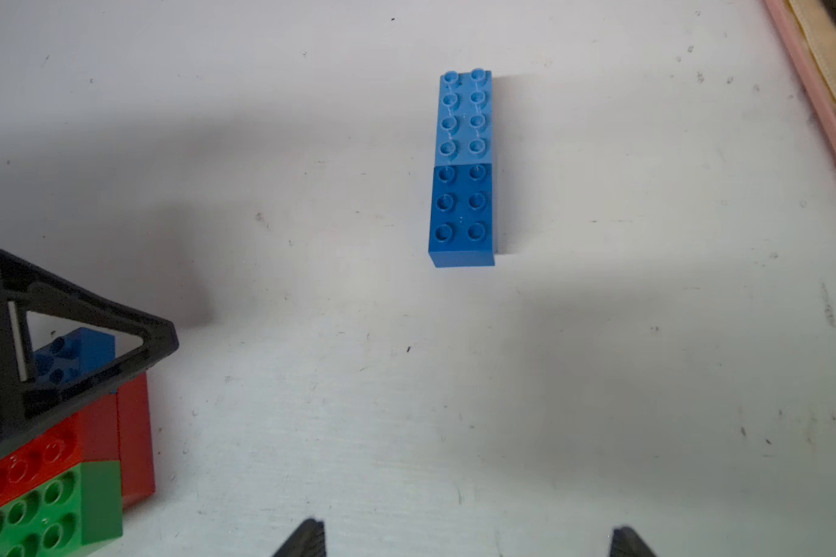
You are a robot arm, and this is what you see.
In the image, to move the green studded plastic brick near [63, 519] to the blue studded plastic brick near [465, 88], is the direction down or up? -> up
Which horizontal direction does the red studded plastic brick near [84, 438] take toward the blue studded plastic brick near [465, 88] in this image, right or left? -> right
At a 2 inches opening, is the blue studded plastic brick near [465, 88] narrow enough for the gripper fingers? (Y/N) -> Y
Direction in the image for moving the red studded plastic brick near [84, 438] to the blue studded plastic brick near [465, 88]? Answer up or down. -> up
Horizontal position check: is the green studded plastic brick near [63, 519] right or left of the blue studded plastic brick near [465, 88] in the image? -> left
